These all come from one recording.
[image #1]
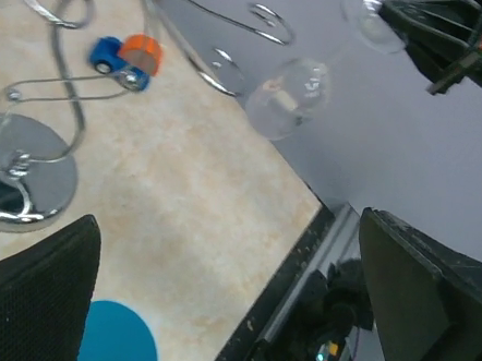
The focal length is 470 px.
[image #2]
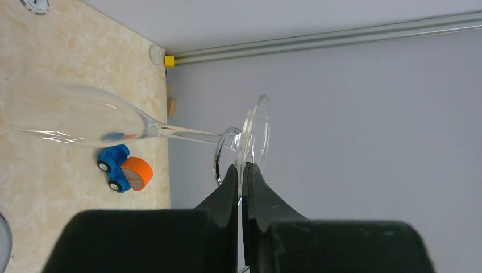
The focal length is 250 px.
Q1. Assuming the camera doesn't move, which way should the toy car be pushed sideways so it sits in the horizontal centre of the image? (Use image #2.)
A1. Right.

